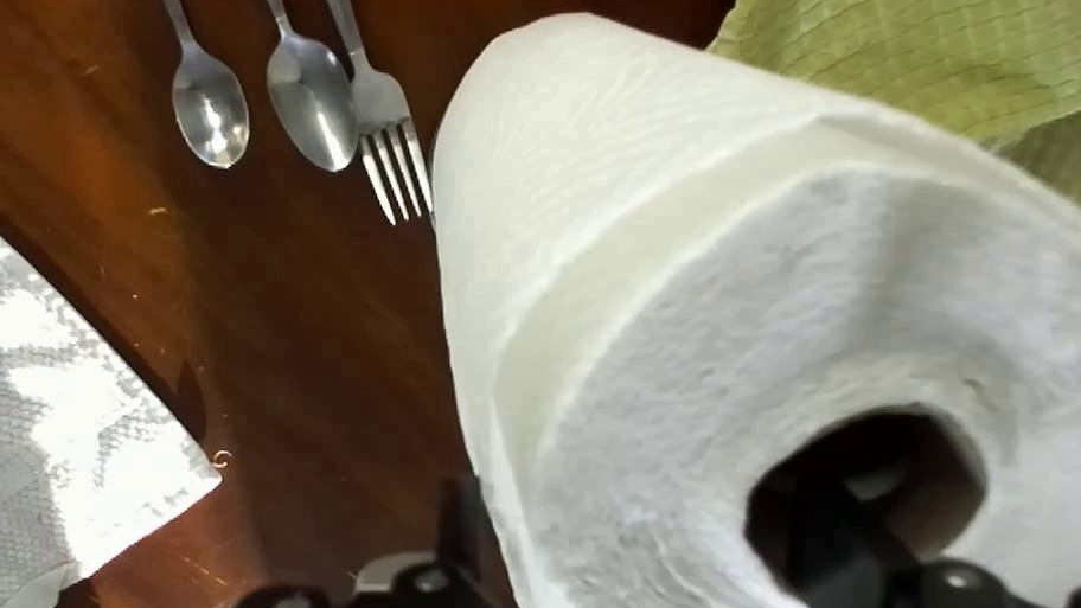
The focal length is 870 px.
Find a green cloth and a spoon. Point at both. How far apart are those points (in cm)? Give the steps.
Green cloth: at (1067, 78), depth ≈ 36.0 cm
Spoon: at (208, 90), depth ≈ 36.2 cm
Difference in the image plane ≈ 35.6 cm
Depth difference = 36.2 - 36.0 = 0.2 cm
Total distance = √(difference in the image plane² + depth difference²) = √(35.6² + 0.2²) = 35.6 cm
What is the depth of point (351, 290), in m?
0.417
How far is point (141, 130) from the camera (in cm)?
37.2
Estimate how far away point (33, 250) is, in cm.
38.8
